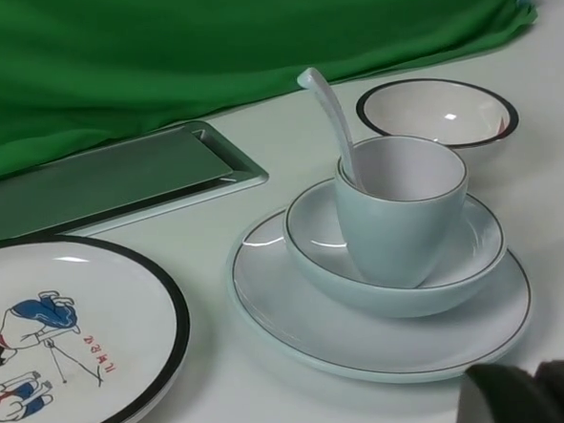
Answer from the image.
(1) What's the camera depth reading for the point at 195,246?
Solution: 58.9 centimetres
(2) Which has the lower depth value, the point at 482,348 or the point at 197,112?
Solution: The point at 482,348
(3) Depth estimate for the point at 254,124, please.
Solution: 74.5 centimetres
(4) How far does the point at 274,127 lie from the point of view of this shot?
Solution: 73.9 centimetres
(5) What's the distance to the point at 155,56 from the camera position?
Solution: 70.4 centimetres
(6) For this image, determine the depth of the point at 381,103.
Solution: 66.5 centimetres
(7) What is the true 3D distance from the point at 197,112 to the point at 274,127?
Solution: 6.9 centimetres
